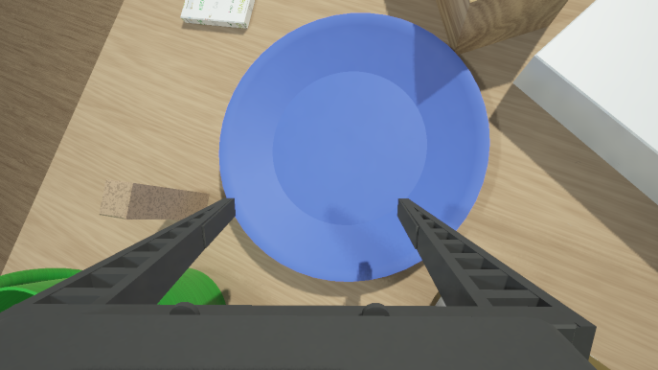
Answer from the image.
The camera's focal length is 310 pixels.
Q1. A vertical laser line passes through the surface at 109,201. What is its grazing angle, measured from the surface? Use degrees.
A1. 90

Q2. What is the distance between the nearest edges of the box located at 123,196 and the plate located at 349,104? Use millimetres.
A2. 23

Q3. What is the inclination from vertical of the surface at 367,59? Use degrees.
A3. 66

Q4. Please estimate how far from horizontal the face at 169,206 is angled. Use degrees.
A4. 90

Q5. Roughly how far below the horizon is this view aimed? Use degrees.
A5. 75

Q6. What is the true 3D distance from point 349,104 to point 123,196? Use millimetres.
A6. 155

